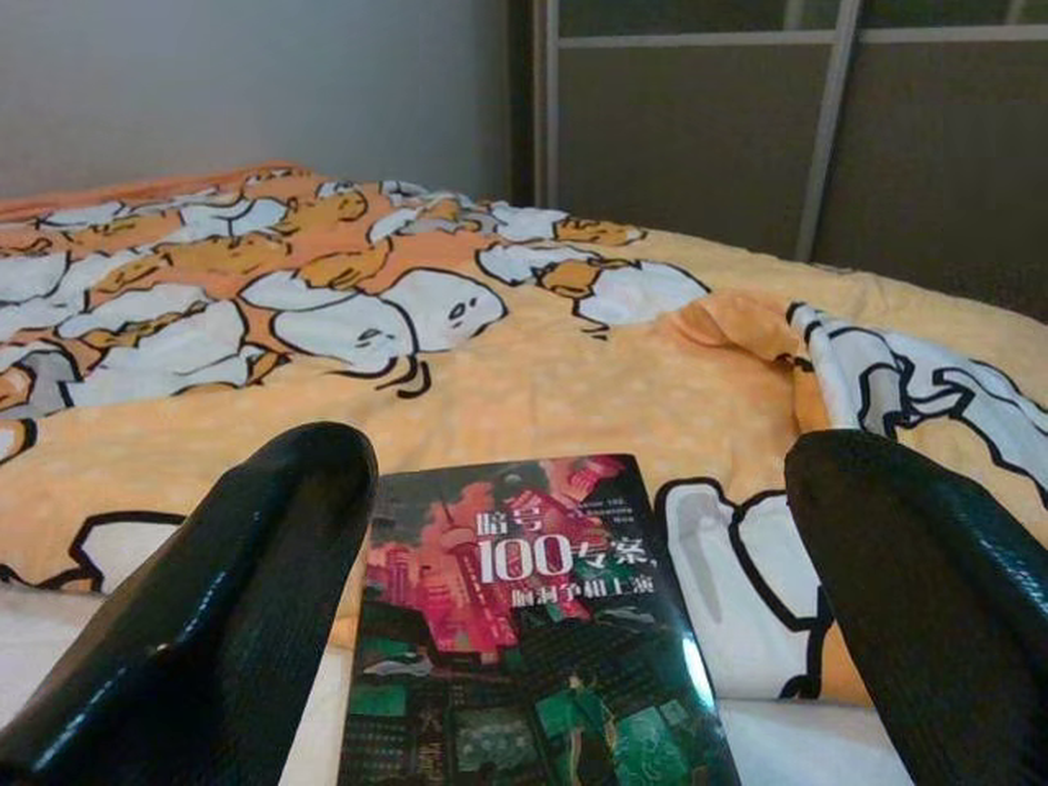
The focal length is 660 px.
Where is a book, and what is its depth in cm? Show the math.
Position in the image: (541, 641)
Edges: (361, 619), (685, 619)
Apparent size = 685 − 361 = 324 px
Real size ≈ 13.7 cm
Distance = focal length × real size ÷ apparent size = 660 × 13.7 ÷ 324 = 27.9 cm
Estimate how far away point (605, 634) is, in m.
0.271
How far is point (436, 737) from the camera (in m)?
0.240
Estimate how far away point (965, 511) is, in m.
0.070
